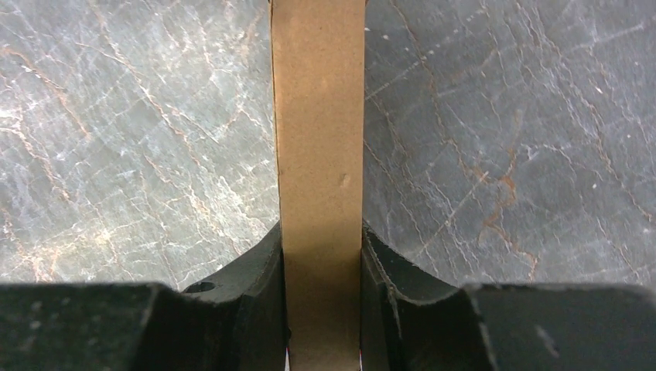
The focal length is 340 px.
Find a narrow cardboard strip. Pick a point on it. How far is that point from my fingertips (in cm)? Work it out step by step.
Where the fingertips would meet: pixel (322, 224), depth: about 15.0 cm
Narrow cardboard strip: pixel (317, 27), depth: about 8.5 cm
Forward = object depth - fingertip depth = 8.5 - 15.0 = -6.5 cm
Right of the fingertips: about -0.1 cm
Down from the fingertips: about -5.8 cm
Distance = sqrt(forward^2 + right^2 + down^2) = sqrt((-6.5)^2 + (-0.1)^2 + (-5.8)^2) = 8.7 cm
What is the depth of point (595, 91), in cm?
16.8
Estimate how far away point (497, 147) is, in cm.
17.9
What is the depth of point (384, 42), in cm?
17.2
